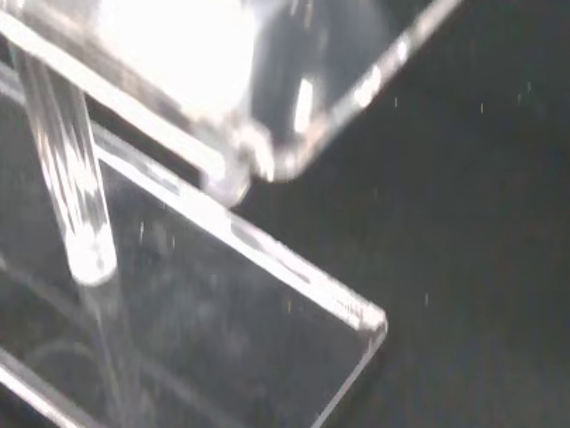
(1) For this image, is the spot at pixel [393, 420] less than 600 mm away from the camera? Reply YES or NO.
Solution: YES
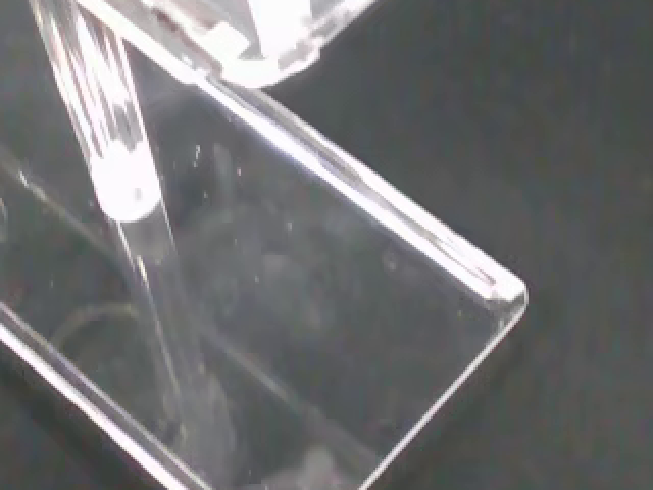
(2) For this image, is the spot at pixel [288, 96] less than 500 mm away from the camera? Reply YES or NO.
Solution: YES
